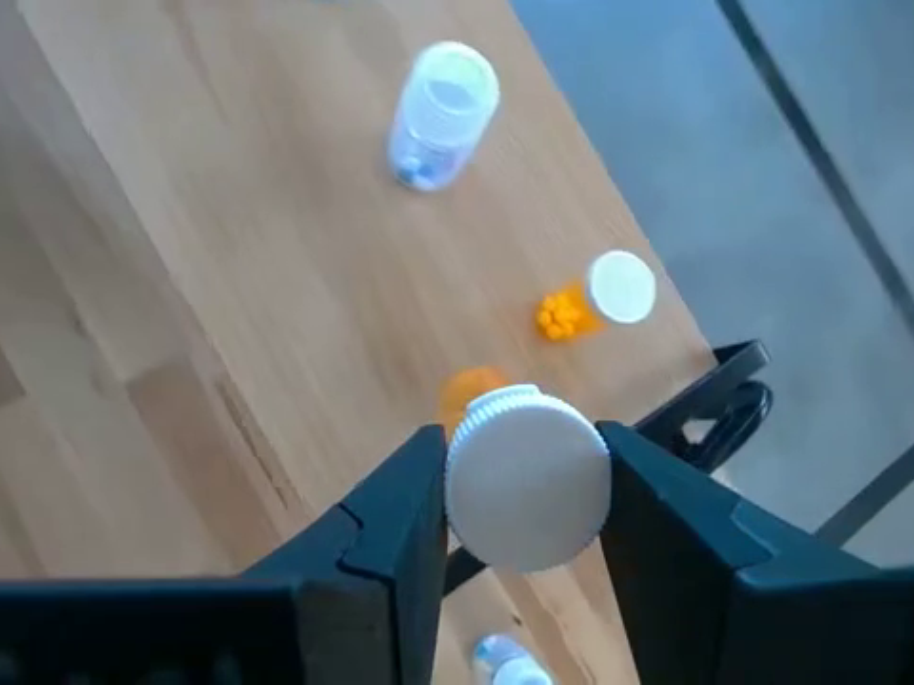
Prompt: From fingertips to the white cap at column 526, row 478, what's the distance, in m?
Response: I estimate 0.016m.

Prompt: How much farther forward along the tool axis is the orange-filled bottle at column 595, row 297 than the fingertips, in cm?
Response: Looks like 11.2cm.

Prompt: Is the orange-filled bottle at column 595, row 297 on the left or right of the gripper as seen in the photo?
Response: Going by the photo, right.

